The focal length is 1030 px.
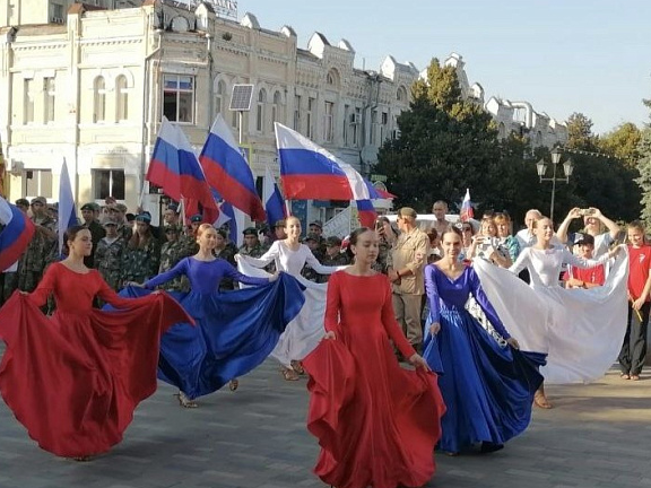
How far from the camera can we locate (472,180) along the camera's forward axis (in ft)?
173

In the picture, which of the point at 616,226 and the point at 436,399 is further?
the point at 616,226

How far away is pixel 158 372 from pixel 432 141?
42.3 m

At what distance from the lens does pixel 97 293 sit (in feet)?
28.8

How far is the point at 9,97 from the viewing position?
45.3m

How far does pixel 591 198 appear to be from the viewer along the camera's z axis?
64349mm

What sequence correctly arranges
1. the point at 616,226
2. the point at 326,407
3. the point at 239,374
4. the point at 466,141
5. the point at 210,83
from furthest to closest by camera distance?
the point at 466,141
the point at 210,83
the point at 616,226
the point at 239,374
the point at 326,407

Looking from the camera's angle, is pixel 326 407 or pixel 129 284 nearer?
pixel 326 407

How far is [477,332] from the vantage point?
8.75 meters

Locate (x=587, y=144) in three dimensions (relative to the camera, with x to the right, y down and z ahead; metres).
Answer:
(18.71, -7.15, 73.92)

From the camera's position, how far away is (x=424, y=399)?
7509 millimetres

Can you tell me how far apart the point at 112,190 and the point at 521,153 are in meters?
27.2

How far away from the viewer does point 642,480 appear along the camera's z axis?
7.84m

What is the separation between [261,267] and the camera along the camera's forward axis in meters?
13.0

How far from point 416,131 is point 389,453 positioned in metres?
45.6

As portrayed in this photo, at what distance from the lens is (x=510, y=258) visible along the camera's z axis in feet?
43.6

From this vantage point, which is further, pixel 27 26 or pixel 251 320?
pixel 27 26

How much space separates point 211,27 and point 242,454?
1434 inches

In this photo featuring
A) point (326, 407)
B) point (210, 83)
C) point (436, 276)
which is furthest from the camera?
point (210, 83)

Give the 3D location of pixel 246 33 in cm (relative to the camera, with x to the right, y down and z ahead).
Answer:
(-343, -921, 4512)

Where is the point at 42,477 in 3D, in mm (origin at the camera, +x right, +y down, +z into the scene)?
(-2080, 1715, 7585)

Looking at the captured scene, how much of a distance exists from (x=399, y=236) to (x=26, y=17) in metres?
39.4

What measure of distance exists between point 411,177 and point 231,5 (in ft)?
40.0
